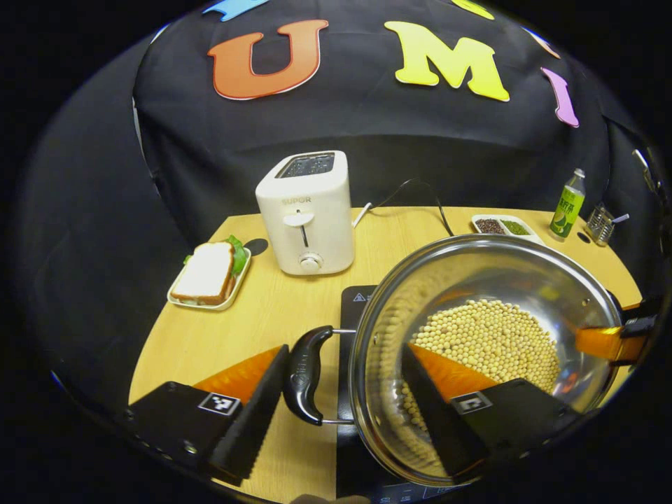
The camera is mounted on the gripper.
* **pixel column 182, row 302 z-depth:** 0.269 m
* **depth order pixel column 481, row 300 vs pixel column 264, row 94 - farther:** pixel column 264, row 94
* **pixel column 467, row 122 z distance from camera:** 0.393 m
* **pixel column 270, row 209 distance from viewpoint:** 0.257 m
* **pixel column 215, row 262 z-depth:** 0.309 m
* **pixel column 325, row 236 camera distance:** 0.285 m
* **3D distance between pixel column 325, row 236 and pixel column 215, row 262:** 0.179 m
